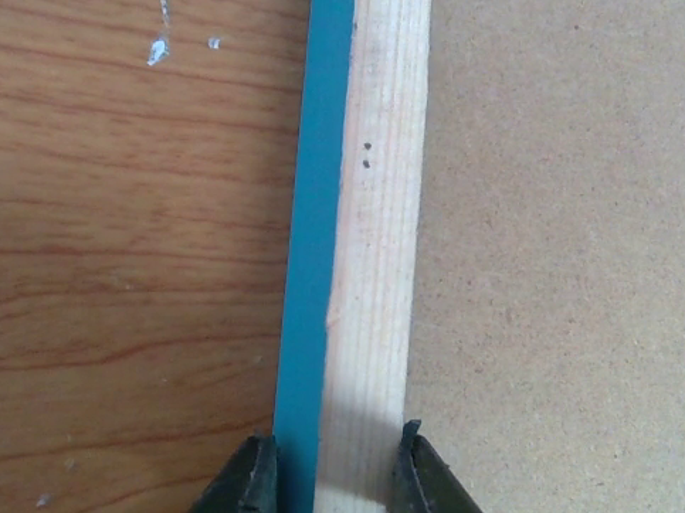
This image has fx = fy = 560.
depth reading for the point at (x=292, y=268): 95 mm
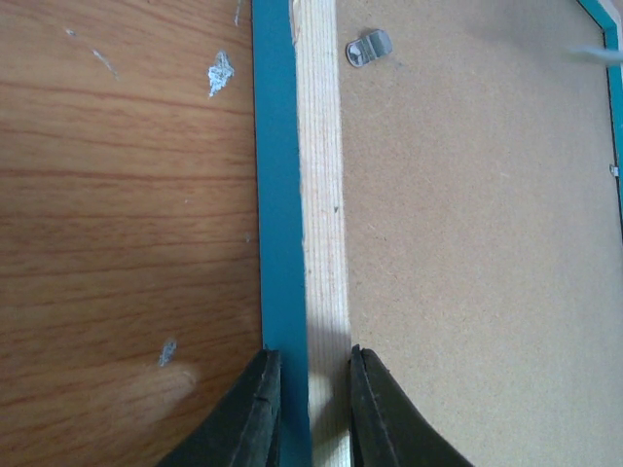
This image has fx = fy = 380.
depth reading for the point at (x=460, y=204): 147 mm
